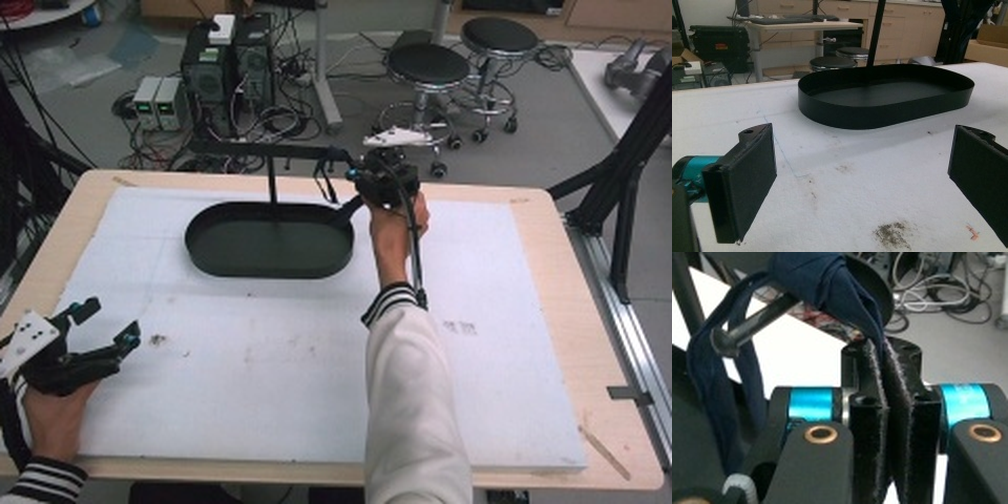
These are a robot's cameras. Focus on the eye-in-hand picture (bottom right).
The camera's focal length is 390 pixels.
Let me know the depth of the dark blue cloth @ (x=825, y=269). Answer in cm. Leave out the unit.
Answer: 9.1
Distance from point (x=803, y=420) to point (x=904, y=495)? Answer in cm. Leave out the unit.
Answer: 2.8
Based on this photo, what's the distance between point (x=710, y=447) and point (x=917, y=312)? Answer in cm. Leave out the unit.
Answer: 137.2
